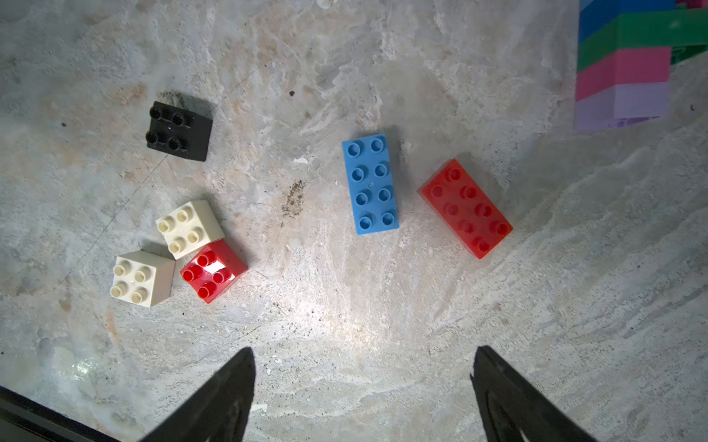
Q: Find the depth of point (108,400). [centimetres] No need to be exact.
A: 22 centimetres.
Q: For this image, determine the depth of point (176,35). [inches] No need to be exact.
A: 7 inches.
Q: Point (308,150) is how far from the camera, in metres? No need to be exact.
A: 0.20 metres.
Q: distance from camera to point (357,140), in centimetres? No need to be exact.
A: 17 centimetres.
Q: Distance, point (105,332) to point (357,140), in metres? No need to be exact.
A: 0.26 metres.
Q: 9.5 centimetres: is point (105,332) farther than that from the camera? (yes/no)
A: Yes.
